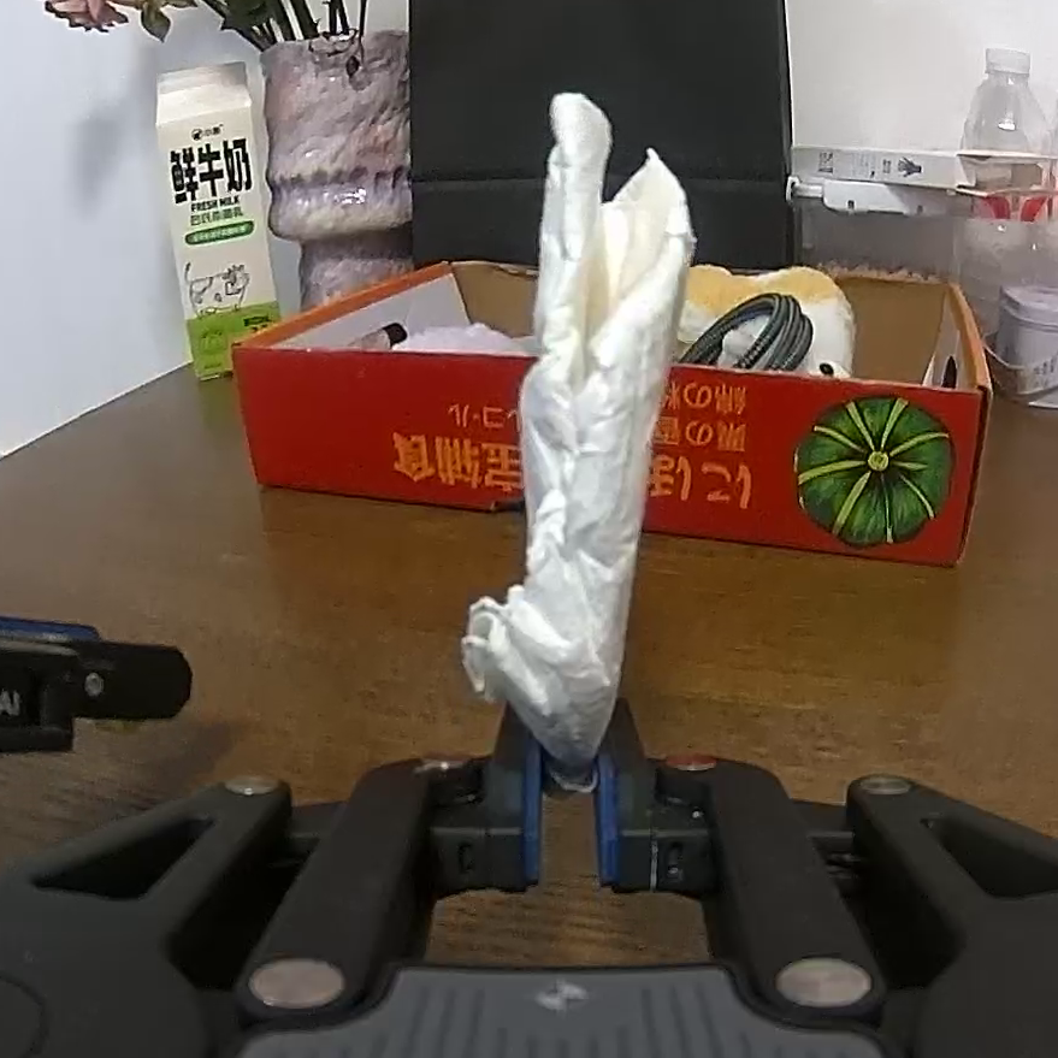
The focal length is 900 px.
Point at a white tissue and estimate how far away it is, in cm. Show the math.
Position in the image: (545, 649)
Opposite edges: (521, 423), (650, 445)
Size in the image = sqrt((650 - 521)^2 + (445 - 423)^2) = 131 px
Real size ≈ 1.5 cm
Depth = focal length * real size / size in the image = 900 * 1.5 / 131 = 10.3 cm
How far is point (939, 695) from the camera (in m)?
0.248
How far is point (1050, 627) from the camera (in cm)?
27.3
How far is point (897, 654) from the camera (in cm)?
26.8
